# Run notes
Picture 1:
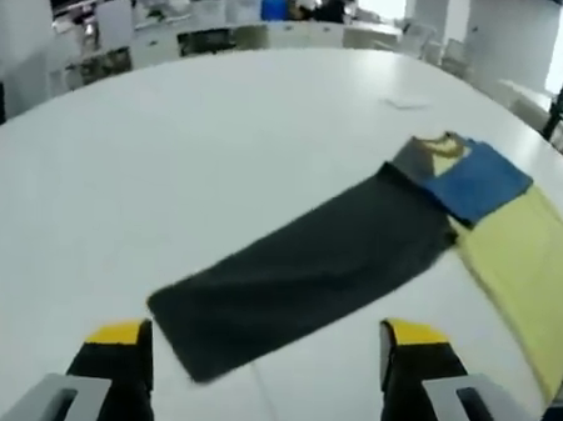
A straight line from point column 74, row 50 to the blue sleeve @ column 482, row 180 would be 2.526 m long.
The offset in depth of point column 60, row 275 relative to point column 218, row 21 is -1.566 m.
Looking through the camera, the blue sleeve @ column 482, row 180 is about 0.344 m away.
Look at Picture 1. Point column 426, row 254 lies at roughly 0.245 m from the camera.
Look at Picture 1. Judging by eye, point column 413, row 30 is 1.969 m from the camera.
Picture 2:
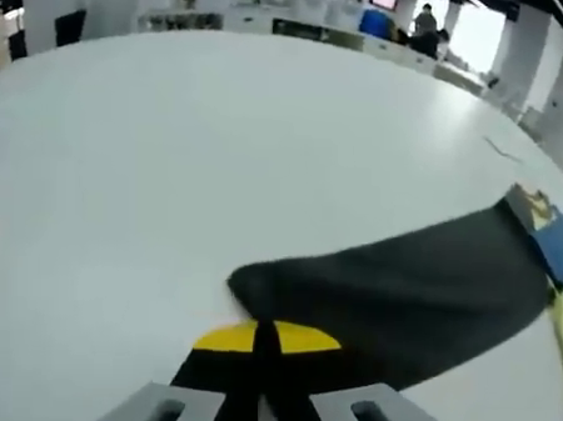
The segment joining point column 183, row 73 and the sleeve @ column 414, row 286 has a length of 0.409 m.
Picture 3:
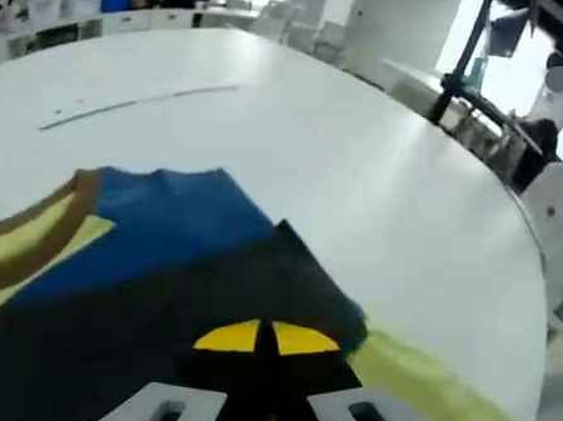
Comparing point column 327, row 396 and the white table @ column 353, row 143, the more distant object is the white table @ column 353, row 143.
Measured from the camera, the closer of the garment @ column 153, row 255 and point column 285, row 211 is the garment @ column 153, row 255.
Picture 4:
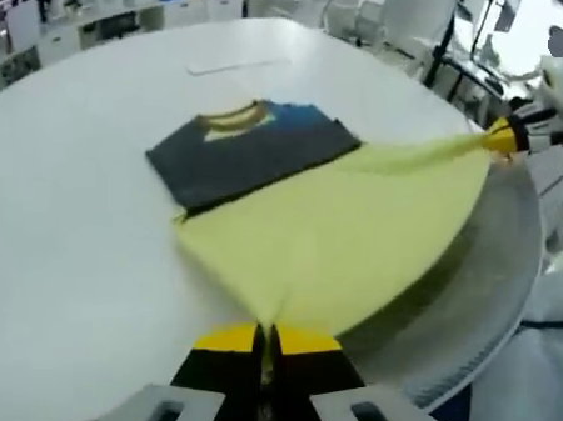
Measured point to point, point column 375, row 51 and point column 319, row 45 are 3.863 m apart.
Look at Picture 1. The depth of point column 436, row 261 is 0.239 m.
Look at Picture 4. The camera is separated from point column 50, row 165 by 0.327 m.
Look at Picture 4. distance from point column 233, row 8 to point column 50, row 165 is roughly 2.552 m
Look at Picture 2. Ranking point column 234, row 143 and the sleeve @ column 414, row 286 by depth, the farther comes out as point column 234, row 143.
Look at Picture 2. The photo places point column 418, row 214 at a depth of 0.203 m.
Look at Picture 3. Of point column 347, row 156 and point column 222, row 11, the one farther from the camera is point column 222, row 11.
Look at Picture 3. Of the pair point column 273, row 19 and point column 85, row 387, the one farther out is point column 273, row 19.
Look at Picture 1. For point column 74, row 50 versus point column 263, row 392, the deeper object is point column 74, row 50.
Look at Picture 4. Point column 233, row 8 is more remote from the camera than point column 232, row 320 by 1.779 m.
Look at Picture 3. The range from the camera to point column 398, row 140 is 0.390 m.
